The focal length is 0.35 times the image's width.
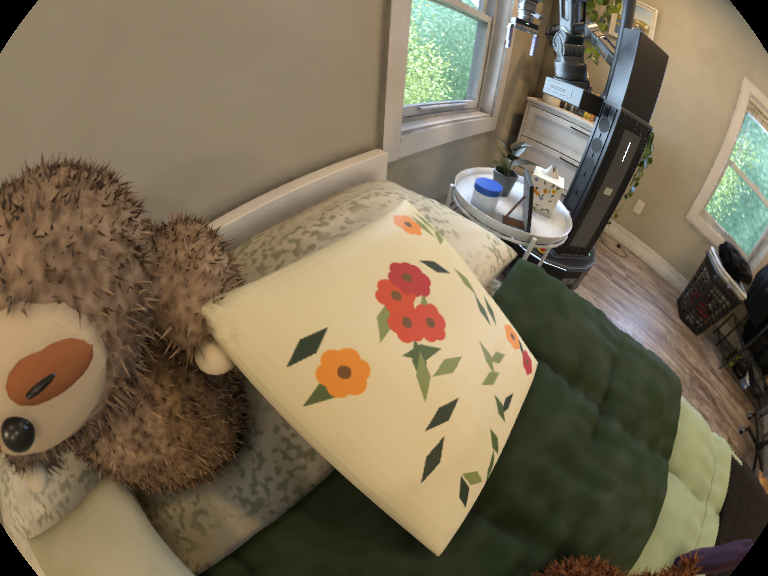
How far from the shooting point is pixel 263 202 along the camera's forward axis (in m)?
0.529

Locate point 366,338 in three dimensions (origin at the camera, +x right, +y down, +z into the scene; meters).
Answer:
(-0.014, 0.039, 0.209)

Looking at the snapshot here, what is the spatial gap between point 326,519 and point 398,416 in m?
0.175

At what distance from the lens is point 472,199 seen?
0.770 metres

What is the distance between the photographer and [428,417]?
0.203 m

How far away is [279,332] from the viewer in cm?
19.2

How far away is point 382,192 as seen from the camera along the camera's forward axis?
532 mm

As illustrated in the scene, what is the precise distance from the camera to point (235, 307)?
0.189 m

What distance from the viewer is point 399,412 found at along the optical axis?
0.196m

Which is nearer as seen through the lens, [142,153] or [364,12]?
[142,153]

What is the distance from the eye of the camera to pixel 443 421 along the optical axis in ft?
0.676

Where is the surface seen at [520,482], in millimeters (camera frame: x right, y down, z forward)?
(175, 250, 254)

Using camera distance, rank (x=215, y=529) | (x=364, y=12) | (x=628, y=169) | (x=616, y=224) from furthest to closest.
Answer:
(x=616, y=224) → (x=628, y=169) → (x=364, y=12) → (x=215, y=529)

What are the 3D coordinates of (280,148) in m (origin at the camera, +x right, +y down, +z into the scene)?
(-0.238, -0.320, 0.535)

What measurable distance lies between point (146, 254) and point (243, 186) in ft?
1.438

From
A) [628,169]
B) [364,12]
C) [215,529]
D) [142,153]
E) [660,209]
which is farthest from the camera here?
[660,209]

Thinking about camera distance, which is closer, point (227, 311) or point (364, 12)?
point (227, 311)

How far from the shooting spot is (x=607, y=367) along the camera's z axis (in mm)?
361

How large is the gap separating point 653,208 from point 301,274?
2.500 m

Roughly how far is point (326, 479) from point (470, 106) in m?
1.556

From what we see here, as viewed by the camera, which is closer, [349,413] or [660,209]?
[349,413]

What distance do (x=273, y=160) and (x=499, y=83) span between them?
4.142 ft

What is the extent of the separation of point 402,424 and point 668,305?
2.385m
